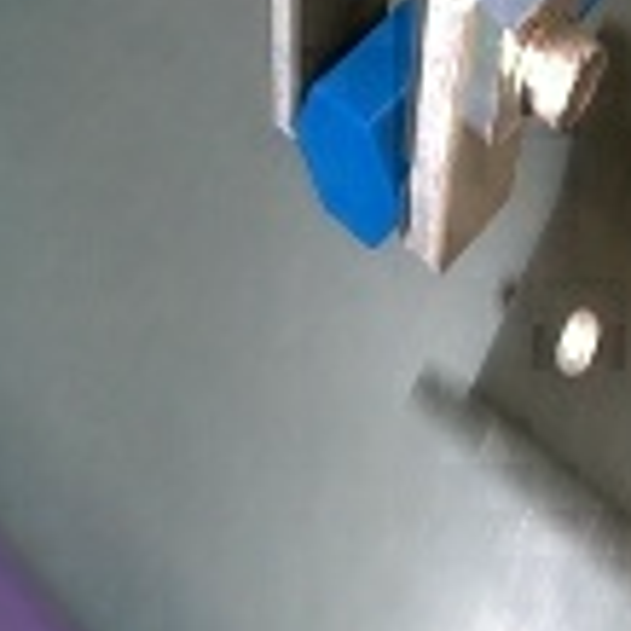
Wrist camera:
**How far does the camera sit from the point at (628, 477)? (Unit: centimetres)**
24.0 centimetres

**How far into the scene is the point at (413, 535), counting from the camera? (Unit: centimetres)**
27.0 centimetres

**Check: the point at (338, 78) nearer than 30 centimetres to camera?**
Yep

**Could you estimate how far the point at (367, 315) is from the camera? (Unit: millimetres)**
285 millimetres

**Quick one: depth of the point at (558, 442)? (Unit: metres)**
0.249 metres

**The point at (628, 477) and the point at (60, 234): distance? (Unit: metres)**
0.213 metres

